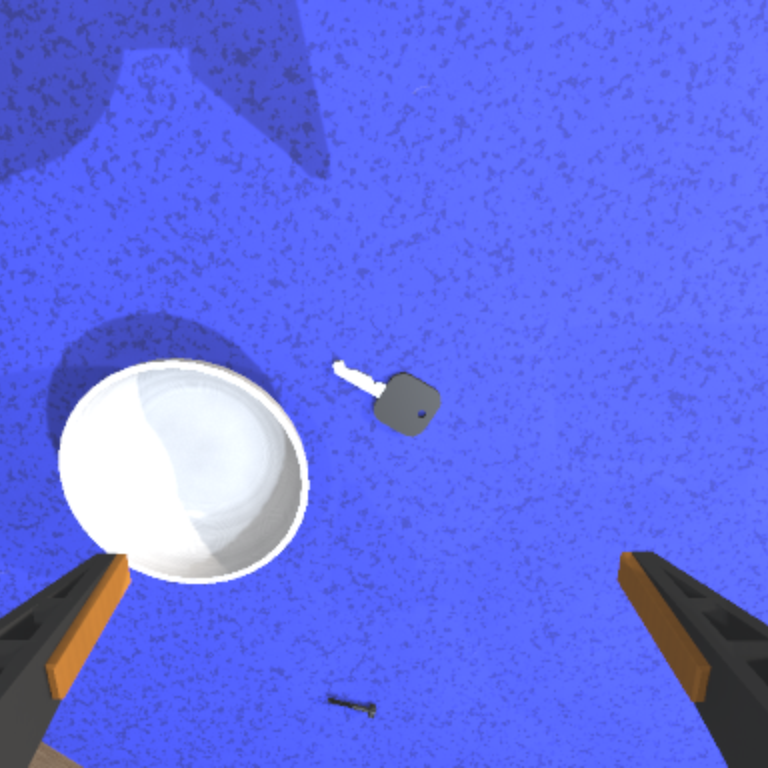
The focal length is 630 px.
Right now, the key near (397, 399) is 17 cm from the gripper tips.
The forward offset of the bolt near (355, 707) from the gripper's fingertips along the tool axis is 17 cm.
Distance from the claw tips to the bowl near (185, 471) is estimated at 20 cm.
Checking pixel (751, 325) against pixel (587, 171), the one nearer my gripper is pixel (587, 171).
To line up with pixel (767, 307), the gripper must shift right.
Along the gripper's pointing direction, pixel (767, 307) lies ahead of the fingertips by 17 cm.
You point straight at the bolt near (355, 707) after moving 0 cm to the left and 21 cm down.
